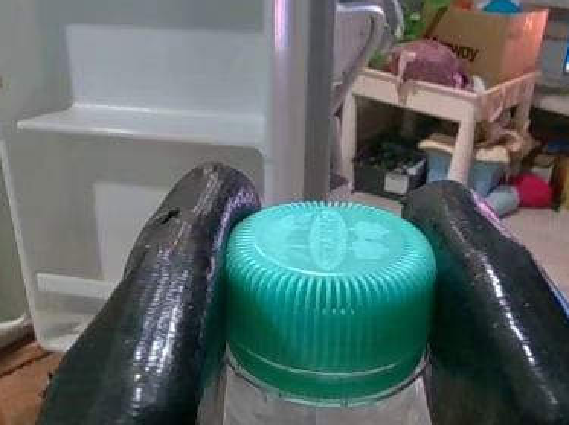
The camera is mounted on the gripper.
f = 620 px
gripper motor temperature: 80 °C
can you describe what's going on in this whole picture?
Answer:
two black gripper fingers are on either side of a clear bottle with a ribbed green cap. behind it on the left is a pale door with shelves, like a fridge door. on the right there's a whitish table with a cardboard box and a pile of stuff on and under it.
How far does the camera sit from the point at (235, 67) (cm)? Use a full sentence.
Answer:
The distance between the lens and the point at (235, 67) is 71.3 cm.
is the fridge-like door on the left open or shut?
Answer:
it looks open
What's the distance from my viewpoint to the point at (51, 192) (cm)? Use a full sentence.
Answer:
The distance from the camera to the point at (51, 192) is 81.2 cm.
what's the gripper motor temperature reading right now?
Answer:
80 °c
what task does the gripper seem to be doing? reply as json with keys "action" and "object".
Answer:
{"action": "gripping", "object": "bottle with a green cap"}
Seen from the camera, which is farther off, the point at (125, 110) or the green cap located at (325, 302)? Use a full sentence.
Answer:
Of the pair the point at (125, 110) and the green cap located at (325, 302), the one farther out is the point at (125, 110).
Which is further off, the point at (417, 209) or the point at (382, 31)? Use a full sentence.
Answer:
Between the point at (417, 209) and the point at (382, 31), the more distant from the lens is the point at (382, 31).
